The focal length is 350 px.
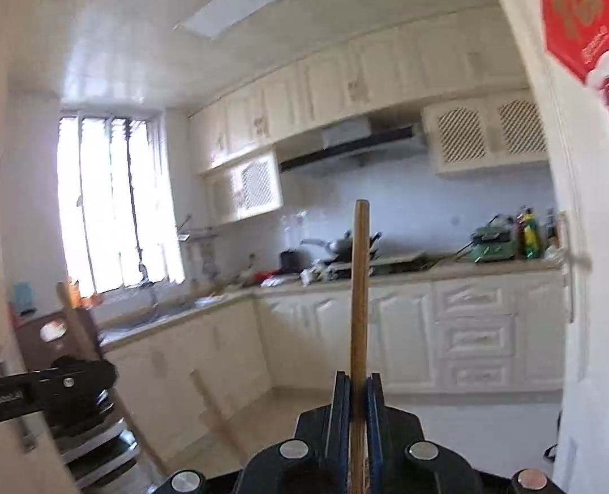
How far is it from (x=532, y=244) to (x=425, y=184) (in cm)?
82.1

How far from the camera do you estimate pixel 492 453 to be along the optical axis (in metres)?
1.135

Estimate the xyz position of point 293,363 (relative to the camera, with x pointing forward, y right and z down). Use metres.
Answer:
(2.215, -0.084, 0.758)

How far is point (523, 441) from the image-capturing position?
3.705 feet

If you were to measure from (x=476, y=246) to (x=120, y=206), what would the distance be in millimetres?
2314

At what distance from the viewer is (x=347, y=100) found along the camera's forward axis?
199.9 cm

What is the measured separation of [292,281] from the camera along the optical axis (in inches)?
91.99

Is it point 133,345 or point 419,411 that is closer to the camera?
point 133,345

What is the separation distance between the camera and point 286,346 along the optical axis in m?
2.227

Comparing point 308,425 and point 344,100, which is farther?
point 344,100

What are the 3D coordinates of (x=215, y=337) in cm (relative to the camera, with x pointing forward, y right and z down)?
(196.5, -53.4, 51.6)

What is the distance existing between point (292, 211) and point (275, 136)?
63.9cm

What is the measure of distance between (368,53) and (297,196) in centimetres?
115.7

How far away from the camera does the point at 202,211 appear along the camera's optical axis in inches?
109.49

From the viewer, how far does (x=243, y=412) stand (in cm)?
202.3

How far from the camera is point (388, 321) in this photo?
1.838m

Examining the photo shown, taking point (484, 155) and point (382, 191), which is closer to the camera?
point (484, 155)

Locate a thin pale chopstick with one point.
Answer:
[360,310]
